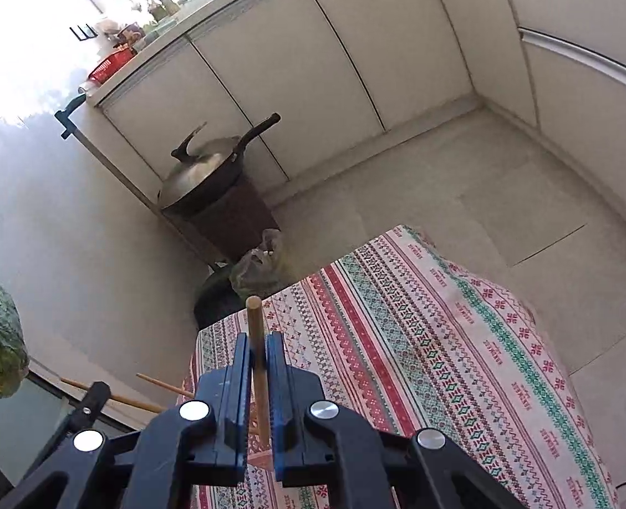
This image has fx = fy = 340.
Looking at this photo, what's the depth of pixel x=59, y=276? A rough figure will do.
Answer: 0.58 m
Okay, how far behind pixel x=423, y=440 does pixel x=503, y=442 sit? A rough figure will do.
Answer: 0.23 m
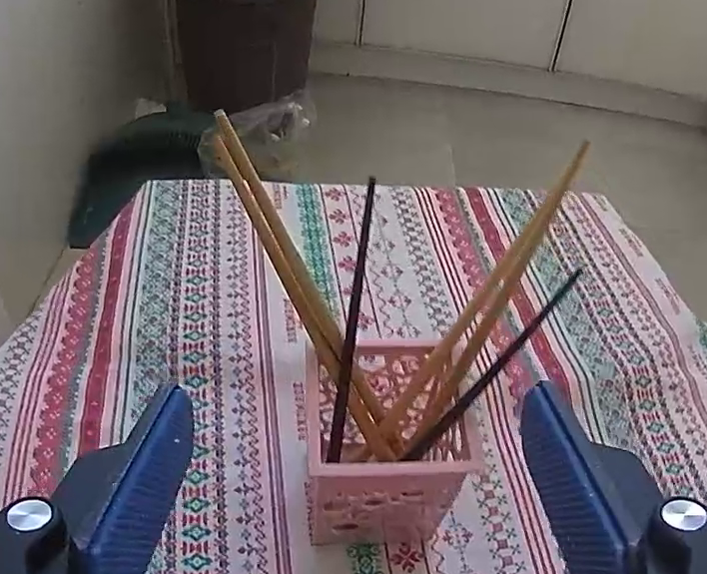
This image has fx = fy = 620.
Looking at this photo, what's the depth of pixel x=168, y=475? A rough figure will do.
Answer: 0.10 m
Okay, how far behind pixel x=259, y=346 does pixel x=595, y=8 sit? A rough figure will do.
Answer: 0.65 m
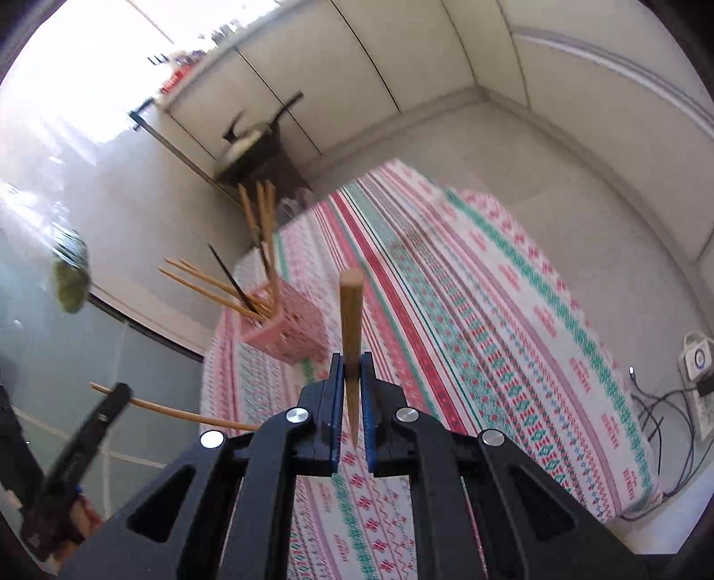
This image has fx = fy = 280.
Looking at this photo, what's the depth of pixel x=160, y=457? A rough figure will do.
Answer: 0.34 m
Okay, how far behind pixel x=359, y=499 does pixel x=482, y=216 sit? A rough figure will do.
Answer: 0.11 m
